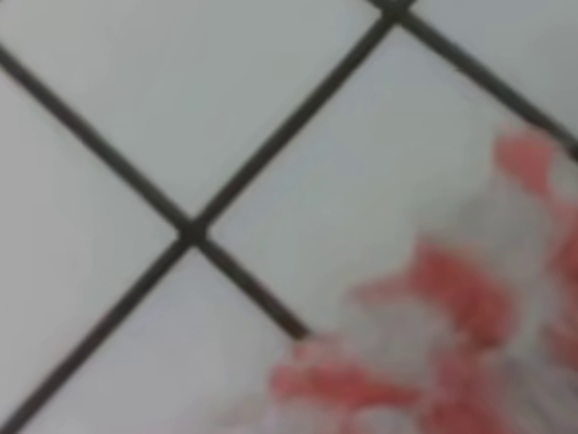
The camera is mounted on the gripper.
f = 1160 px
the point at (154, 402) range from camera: 0.144 metres
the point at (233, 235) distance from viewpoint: 0.146 metres
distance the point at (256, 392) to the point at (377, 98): 0.039 metres
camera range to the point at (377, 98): 0.146 metres
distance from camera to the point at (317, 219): 0.144 metres
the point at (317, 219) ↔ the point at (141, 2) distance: 0.039 metres
